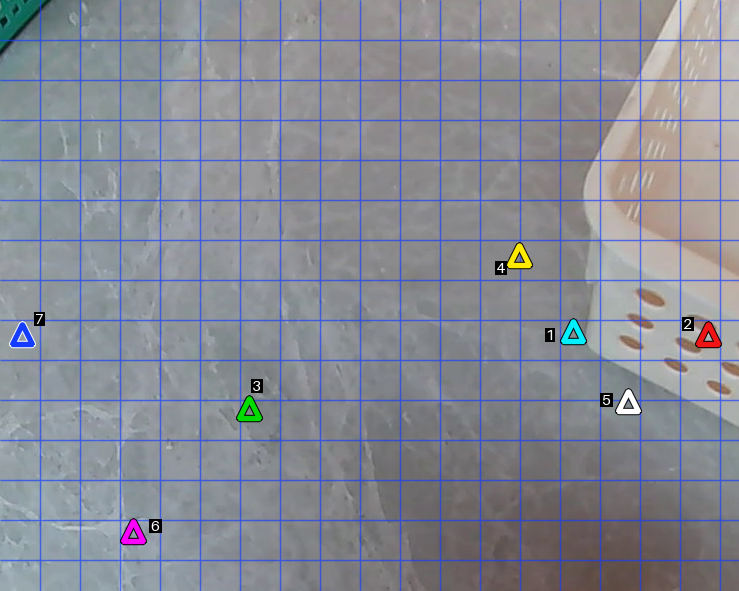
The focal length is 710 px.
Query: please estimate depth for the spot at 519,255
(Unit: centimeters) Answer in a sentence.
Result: Seen from the camera, the spot at 519,255 lies at a depth of 24.3 centimeters.
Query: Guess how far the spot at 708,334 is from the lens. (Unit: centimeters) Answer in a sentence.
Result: The spot at 708,334 lies at roughly 16.6 centimeters from the camera.
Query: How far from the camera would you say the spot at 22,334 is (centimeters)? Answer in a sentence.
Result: In this image, the depth of the spot at 22,334 is roughly 26.3 centimeters.
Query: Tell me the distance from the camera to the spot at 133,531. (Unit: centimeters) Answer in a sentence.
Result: The z-distance from the camera to the spot at 133,531 is 21.7 centimeters.
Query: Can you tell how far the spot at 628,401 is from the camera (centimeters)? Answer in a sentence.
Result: The camera sees the spot at 628,401 at a depth of 21.2 centimeters.
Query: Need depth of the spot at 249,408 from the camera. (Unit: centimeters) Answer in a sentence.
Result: The spot at 249,408 has a depth from the camera of 23.1 centimeters.
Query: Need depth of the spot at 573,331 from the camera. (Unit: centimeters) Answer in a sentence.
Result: The estimated depth of the spot at 573,331 from the camera is 22.6 centimeters.
